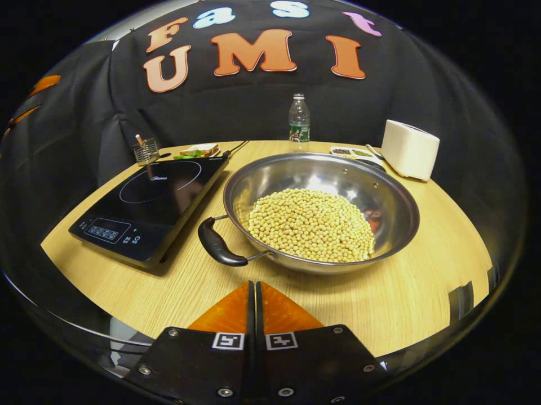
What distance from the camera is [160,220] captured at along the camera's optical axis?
19.2cm

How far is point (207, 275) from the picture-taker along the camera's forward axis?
0.587ft

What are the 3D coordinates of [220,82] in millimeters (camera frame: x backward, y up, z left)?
(-578, 585, 194)

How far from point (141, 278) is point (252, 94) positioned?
77.3 cm

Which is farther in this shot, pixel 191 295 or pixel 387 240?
pixel 387 240

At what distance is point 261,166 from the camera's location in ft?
0.95

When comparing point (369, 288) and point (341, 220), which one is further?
point (341, 220)

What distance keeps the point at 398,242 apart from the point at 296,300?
0.427 feet

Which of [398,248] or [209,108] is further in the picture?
[209,108]

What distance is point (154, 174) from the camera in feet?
1.09

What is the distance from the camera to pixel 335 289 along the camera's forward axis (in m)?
0.16

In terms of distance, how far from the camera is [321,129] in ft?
2.27

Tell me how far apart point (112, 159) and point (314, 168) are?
39.05 inches

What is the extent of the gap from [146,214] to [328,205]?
0.27 meters

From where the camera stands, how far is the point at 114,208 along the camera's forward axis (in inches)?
8.30

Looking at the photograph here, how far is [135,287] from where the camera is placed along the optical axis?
0.15 meters

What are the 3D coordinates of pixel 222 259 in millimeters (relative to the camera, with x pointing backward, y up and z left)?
(-130, -50, 37)

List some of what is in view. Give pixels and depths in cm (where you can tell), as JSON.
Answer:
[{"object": "wide round pot", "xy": [322, 211], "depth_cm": 26.1}, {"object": "glossy black plastic handle", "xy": [220, 250], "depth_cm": 13.7}, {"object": "white toaster", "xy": [409, 149]}, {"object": "pale table", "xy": [399, 293]}, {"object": "flat black induction cooktop", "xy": [153, 199], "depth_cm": 23.6}]
